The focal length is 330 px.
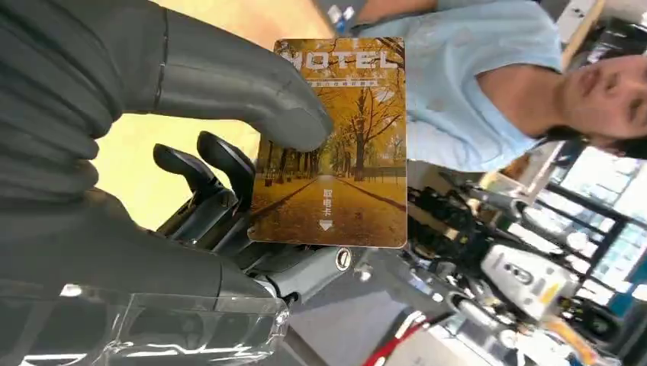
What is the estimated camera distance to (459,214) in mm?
1972

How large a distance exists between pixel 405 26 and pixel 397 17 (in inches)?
1.85

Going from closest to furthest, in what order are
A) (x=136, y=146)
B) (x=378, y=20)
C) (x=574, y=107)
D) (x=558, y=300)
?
(x=136, y=146) → (x=574, y=107) → (x=378, y=20) → (x=558, y=300)

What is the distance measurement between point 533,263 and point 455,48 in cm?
140.8

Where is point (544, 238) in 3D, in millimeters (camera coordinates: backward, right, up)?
(-1767, 1189, -284)

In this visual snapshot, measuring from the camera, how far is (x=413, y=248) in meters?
2.108

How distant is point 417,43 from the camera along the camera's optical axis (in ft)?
2.547

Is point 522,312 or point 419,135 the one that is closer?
point 419,135

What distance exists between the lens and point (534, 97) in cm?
64.9

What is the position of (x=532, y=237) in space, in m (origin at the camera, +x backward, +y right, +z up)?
(-1.816, 1.158, -0.288)

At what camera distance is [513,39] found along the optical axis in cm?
68.2

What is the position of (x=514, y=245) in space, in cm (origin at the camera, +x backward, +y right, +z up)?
(-177.6, 103.2, -32.3)

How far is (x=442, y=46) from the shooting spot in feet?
2.464

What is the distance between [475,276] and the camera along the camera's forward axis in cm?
183.6

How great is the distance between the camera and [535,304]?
162.6cm

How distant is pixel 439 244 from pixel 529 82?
57.10 inches

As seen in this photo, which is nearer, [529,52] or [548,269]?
[529,52]

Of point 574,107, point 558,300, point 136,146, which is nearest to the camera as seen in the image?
point 136,146

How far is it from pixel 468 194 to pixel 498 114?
57.25 inches

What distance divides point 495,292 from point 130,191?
6.111 feet

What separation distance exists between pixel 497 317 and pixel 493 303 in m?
0.071

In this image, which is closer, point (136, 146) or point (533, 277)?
point (136, 146)

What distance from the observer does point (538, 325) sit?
1.676 metres
